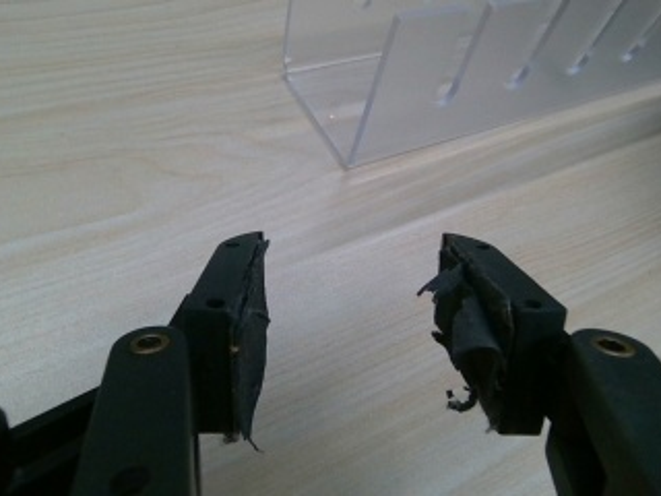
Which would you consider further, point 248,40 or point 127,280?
point 248,40

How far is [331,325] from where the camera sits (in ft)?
0.50

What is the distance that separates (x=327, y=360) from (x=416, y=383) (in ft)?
0.10

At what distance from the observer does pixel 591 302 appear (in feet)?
0.58

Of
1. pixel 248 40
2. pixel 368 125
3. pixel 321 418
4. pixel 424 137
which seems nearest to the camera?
pixel 321 418

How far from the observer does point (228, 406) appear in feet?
0.26

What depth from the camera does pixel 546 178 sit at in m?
0.21

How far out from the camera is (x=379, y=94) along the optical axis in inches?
6.04

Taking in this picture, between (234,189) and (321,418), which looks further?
(234,189)

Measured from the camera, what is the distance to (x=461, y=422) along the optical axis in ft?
0.46

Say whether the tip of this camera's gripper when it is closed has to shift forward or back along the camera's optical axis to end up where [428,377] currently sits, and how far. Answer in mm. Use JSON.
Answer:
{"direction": "forward", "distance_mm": 34}

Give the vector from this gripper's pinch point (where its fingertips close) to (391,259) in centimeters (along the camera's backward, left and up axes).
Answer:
(-5.6, -1.7, 0.3)

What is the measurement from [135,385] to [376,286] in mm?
111

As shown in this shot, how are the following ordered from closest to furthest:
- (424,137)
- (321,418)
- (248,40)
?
(321,418)
(424,137)
(248,40)

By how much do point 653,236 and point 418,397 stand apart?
5.52 inches

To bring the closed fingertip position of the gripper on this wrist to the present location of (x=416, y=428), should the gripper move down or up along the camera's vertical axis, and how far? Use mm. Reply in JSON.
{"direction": "down", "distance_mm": 48}

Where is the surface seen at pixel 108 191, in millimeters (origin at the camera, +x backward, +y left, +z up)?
(-163, 82, 21)

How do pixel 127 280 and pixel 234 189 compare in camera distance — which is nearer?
pixel 127 280

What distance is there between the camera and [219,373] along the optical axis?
76mm

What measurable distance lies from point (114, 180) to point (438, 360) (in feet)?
0.44

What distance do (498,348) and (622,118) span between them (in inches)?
9.04

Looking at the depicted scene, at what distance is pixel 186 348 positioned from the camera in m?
0.07

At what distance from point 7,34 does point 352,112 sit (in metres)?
0.16

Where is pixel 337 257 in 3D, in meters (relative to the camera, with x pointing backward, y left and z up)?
(-0.166, -0.003, -0.003)

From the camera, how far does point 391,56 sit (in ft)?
0.46

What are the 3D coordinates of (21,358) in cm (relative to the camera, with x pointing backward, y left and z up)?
(-12.7, 9.0, -3.2)

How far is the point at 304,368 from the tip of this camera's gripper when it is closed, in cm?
4.4
